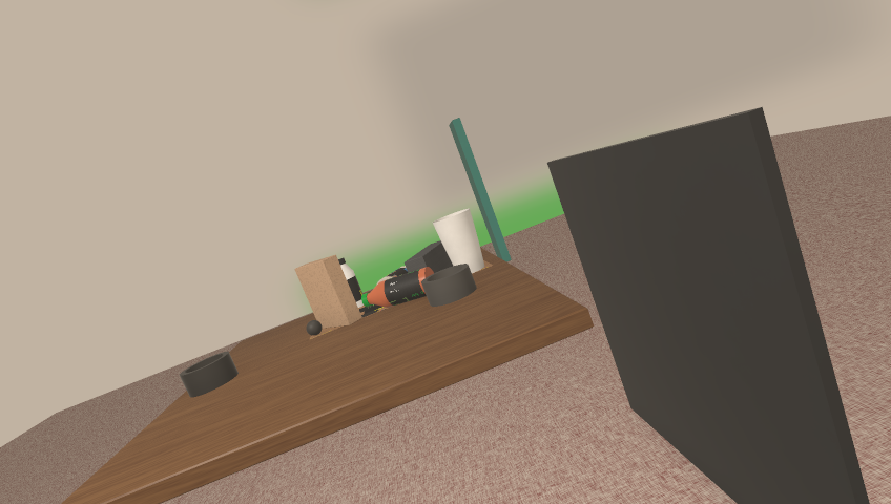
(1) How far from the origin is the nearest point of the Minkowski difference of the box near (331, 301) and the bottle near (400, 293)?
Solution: 0.015 metres
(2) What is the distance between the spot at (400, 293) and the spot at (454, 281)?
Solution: 0.166 metres
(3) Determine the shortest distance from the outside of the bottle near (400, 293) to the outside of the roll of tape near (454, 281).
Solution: 0.016 metres
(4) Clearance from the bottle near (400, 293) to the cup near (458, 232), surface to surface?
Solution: 0.067 metres
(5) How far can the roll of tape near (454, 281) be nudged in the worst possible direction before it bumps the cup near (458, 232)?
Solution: 0.092 metres
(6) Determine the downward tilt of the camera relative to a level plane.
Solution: 8°
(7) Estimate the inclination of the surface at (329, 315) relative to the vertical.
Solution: 0°
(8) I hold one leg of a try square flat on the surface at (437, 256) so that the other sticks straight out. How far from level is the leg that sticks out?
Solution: 0°
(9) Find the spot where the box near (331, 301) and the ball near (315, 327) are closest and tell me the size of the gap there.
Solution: 0.018 metres
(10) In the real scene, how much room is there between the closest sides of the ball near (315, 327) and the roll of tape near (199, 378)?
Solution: 0.156 metres
